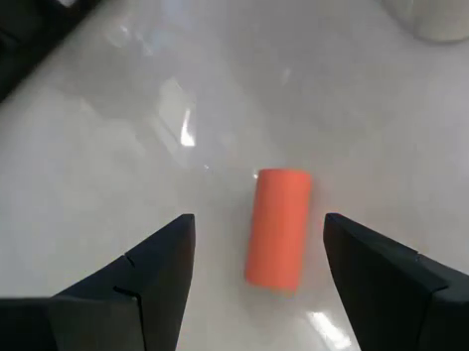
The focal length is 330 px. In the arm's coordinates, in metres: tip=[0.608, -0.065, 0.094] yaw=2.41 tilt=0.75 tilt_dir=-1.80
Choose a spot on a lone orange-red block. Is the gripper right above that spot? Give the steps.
Lone orange-red block: pixel (279, 228)
Where the gripper would land: (317, 247)
Gap right in the picture ≈ -0.014 m
Gap up in the picture ≈ 0.009 m
Picture right, in the arm's axes = (cos(yaw), sin(yaw)) = (cos(2.41), sin(2.41)) = (-0.744, 0.668)
Picture up, in the arm's axes = (-sin(yaw), cos(yaw)) = (-0.668, -0.744)
Move = gap right × picture right + gap up × picture up = -0.014 × (-0.744, 0.668) + 0.009 × (-0.668, -0.744) = (0.004, -0.016) m
Goal = tip + move = (0.608, -0.065) + (0.004, -0.016) = (0.612, -0.081) m
Distance to move = √(0.004² + (-0.016)²) = 0.016 m
Lined up (within 0.02 m)? 0.016 < 0.02, so yes
